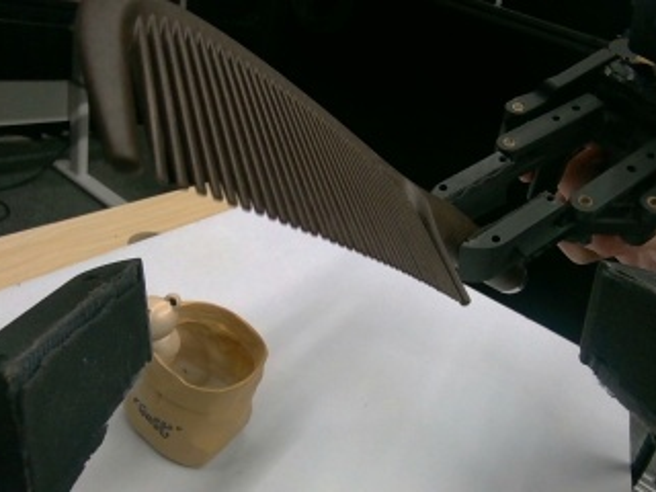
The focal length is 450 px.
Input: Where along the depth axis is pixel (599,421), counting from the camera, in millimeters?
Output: about 435mm
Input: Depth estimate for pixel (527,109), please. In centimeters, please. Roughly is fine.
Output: about 19cm
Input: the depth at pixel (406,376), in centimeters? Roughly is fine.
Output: about 41cm
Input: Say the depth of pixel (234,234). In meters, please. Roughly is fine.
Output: about 0.52m
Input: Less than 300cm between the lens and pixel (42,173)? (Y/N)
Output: Y
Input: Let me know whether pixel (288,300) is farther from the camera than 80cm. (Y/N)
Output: N
